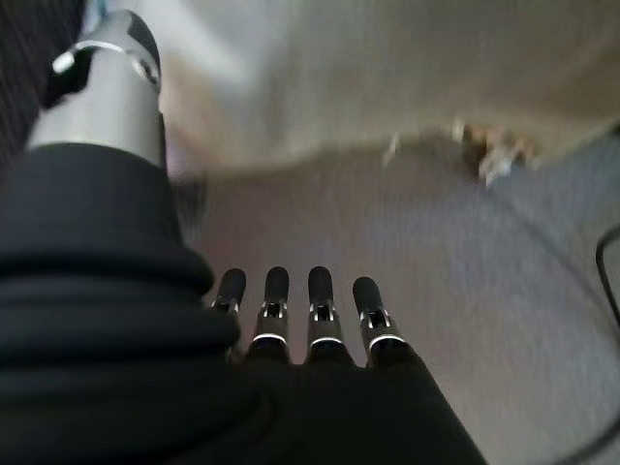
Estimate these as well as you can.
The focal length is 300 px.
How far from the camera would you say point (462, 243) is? The camera is 37.1 centimetres from point (462, 243).
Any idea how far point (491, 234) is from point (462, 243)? The distance is about 3.2 centimetres.
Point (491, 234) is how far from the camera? 35.0 centimetres or so.
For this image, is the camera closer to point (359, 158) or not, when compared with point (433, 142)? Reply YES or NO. NO
